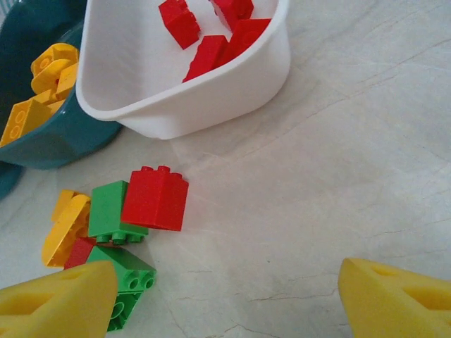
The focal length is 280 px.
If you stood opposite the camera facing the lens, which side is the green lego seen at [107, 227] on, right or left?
right
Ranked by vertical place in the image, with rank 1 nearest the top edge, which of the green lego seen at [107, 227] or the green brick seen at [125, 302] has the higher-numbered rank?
the green brick
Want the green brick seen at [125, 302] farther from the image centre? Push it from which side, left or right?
right
